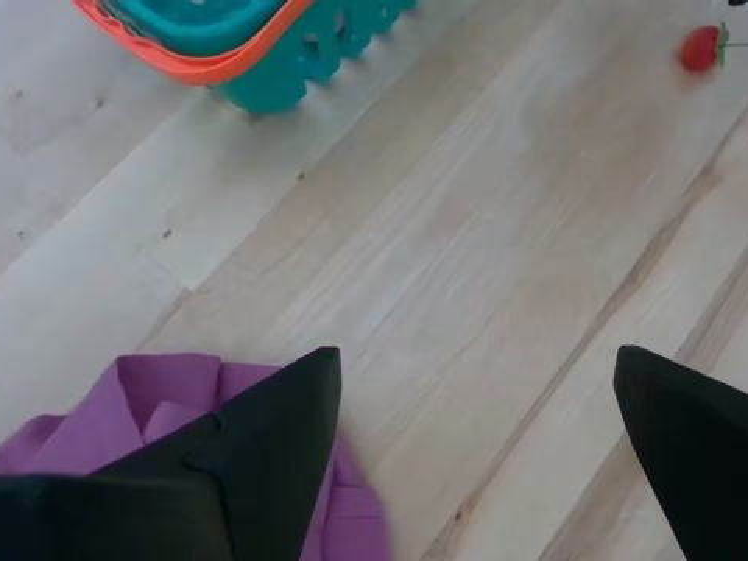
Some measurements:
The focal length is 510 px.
Determine whether the small red toy strawberry near x=706, y=44 is positioned to the right of the gripper in the frame. Write 1 for yes and 0 for no.
1
how far ahead of the gripper tips is the purple cloth near x=153, y=391 along its axis
Roughly is fine. Answer in a sentence.
Ignoring sideways offset, the purple cloth near x=153, y=391 is ahead of the fingertips along the approach axis by 99 mm.
Need to know: does aligning with the purple cloth near x=153, y=391 require a leftward move of the jaws? Write 1 for yes and 0 for no.
1
Where is the purple cloth near x=153, y=391 vertically relative to where my hand is pointing, in the wrist camera image? Roughly is fine. Answer in a sentence.
In the wrist camera image, the vertical offset of the purple cloth near x=153, y=391 from the gripper's pointing line is 67 mm down.
